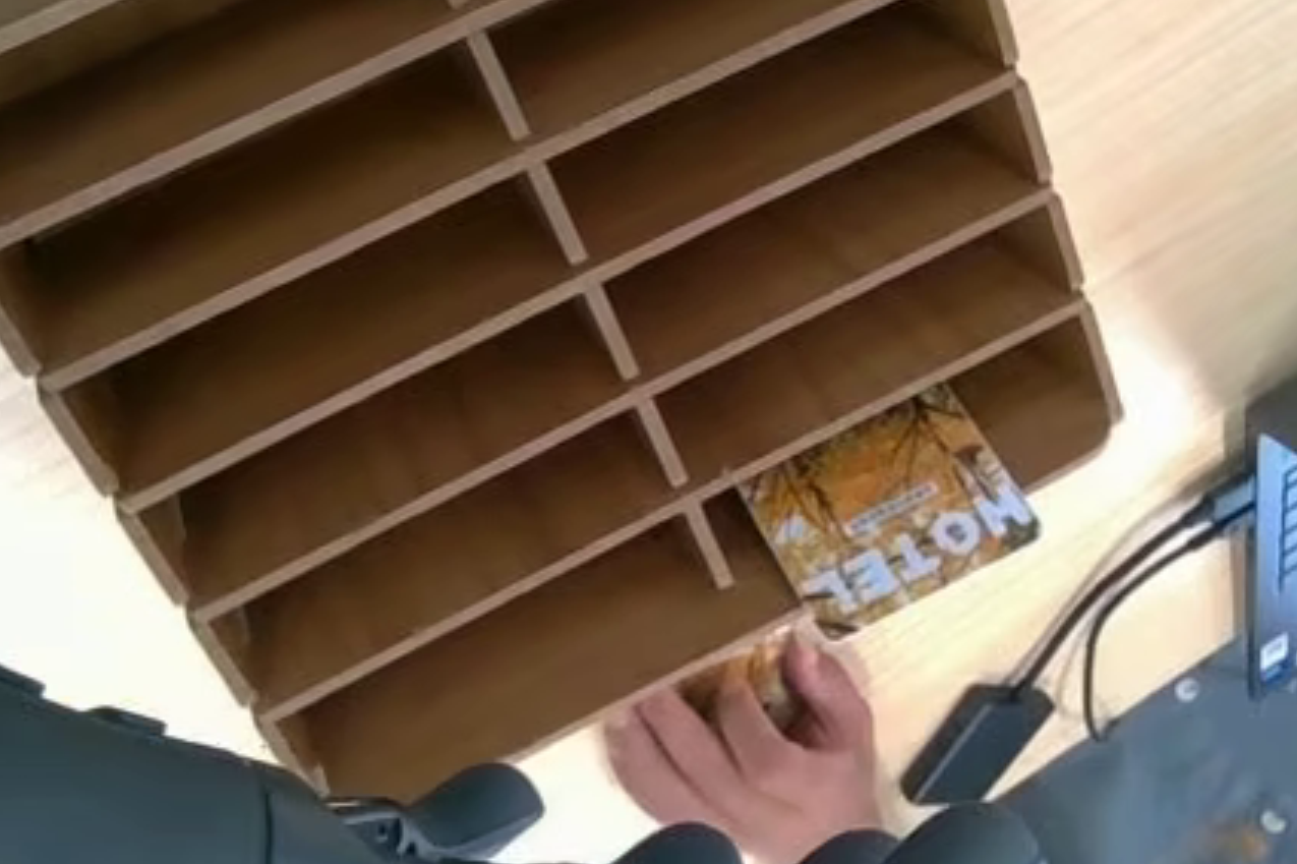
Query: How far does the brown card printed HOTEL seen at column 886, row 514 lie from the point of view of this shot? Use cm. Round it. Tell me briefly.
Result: The brown card printed HOTEL seen at column 886, row 514 sits about 30 cm away.
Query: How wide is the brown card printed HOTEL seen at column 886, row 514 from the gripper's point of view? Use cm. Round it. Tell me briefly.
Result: I'd put it at 6 cm.
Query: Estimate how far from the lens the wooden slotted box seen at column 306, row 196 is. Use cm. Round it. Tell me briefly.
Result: It's 26 cm away.
